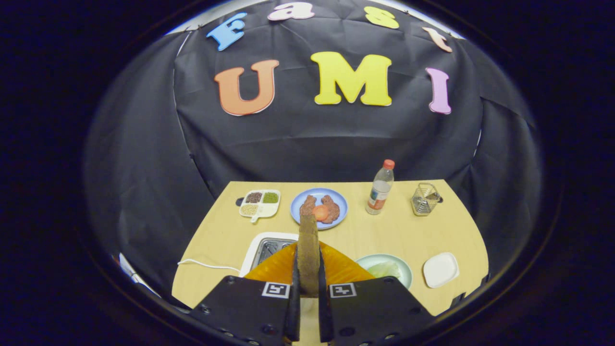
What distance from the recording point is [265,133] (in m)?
0.676

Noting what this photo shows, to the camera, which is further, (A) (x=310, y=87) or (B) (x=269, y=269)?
(A) (x=310, y=87)

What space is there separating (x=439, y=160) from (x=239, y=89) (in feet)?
3.941

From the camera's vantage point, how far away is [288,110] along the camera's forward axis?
0.625m

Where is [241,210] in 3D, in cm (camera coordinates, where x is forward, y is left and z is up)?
(52.4, 26.2, -15.0)

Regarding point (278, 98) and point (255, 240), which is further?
point (278, 98)

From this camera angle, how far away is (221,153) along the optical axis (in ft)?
2.310

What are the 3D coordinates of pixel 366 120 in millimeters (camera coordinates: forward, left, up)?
(645, -251, 291)

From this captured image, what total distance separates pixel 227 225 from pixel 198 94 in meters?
0.721

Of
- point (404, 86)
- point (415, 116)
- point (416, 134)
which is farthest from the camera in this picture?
point (416, 134)

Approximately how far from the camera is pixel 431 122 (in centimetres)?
59.3

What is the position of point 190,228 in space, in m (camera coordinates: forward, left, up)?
(0.603, 0.667, -0.331)

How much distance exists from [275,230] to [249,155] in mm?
452

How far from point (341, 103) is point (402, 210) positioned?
0.578 m

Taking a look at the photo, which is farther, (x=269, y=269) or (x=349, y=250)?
(x=349, y=250)

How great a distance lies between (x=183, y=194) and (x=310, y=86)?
2.801ft

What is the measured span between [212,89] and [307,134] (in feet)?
1.817

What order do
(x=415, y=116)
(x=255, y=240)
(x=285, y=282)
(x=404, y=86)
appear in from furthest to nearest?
1. (x=415, y=116)
2. (x=404, y=86)
3. (x=255, y=240)
4. (x=285, y=282)

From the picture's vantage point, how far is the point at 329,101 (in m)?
0.602

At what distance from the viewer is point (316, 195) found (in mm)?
612

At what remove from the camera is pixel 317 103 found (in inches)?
23.99

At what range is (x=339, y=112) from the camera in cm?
63.2

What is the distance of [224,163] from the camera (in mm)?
742
